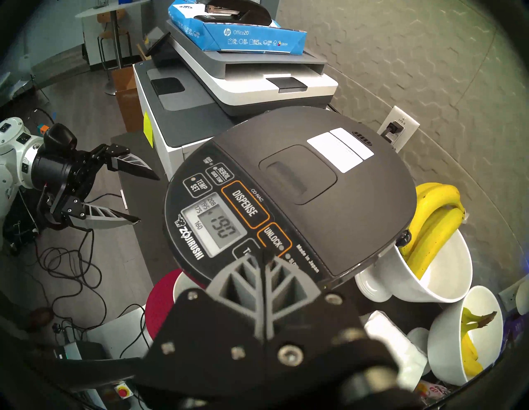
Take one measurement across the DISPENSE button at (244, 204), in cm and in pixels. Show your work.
True size: about 1.9 cm
Edge pixels: (236, 211), (254, 197)
Size in the image = sqrt((254 - 236)^2 + (211 - 197)^2) = 23 px
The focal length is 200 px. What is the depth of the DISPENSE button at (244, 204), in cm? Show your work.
Depth = focal length * true size / size in the image = 200 * 1.9 / 23 = 16.5 cm
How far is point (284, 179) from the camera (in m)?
0.175
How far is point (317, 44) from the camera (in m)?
0.535
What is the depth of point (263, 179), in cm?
17.2
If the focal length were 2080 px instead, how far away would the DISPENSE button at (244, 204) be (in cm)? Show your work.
Depth = focal length * true size / size in the image = 2080 * 1.9 / 23 = 171.8 cm
